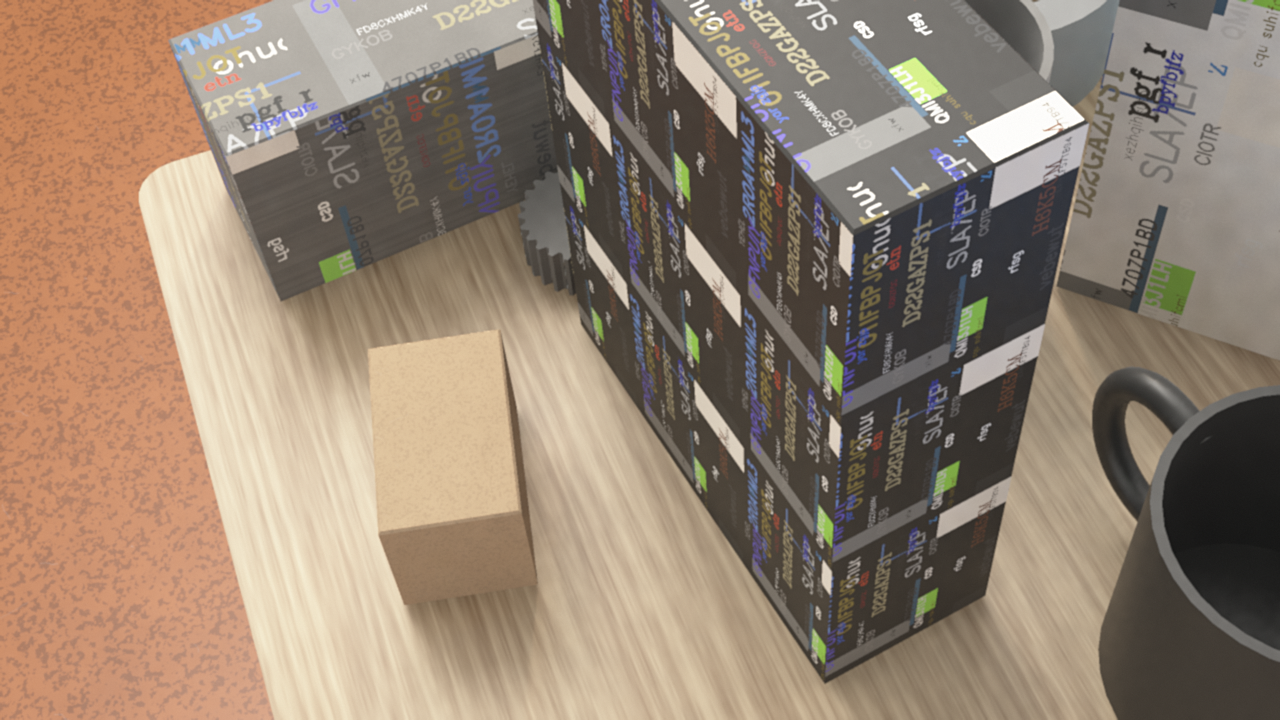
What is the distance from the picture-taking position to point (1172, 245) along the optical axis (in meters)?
0.547

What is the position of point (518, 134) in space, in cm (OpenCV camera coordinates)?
(-4.3, -8.0, 60.1)

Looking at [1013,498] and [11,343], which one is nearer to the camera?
[1013,498]

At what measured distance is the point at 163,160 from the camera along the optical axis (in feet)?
5.325

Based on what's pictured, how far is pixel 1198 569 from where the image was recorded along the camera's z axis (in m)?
0.517

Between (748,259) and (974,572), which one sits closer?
(748,259)

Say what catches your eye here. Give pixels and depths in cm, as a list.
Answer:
- mug (1212, 546): 52.2 cm

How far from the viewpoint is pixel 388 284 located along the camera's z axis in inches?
23.98

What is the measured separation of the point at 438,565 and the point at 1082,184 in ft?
0.784

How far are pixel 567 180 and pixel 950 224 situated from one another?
0.630 feet

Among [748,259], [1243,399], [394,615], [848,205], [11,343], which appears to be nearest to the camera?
[848,205]

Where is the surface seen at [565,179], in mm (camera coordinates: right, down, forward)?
(-23, -56, 524)

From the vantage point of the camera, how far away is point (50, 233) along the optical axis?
157.6 centimetres

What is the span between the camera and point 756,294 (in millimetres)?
407

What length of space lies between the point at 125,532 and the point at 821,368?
110.1 cm

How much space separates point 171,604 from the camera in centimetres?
133.5

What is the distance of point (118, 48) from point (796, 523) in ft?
4.697

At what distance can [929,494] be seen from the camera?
1.462 ft
